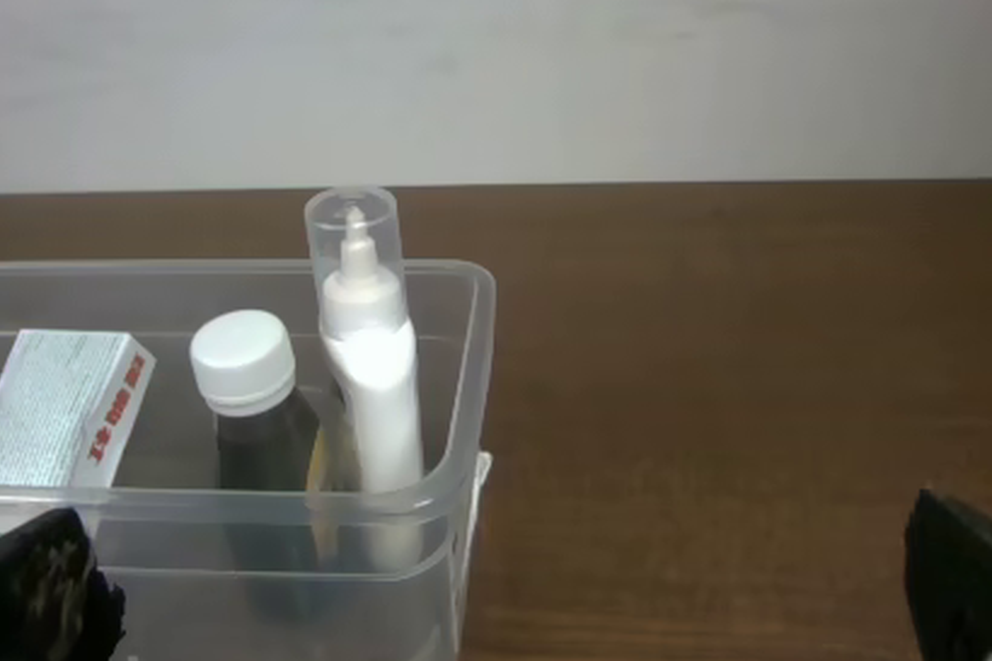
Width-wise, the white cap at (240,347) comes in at 3 centimeters.
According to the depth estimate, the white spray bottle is 26 centimeters from the camera.
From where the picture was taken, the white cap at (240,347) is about 24 centimeters away.
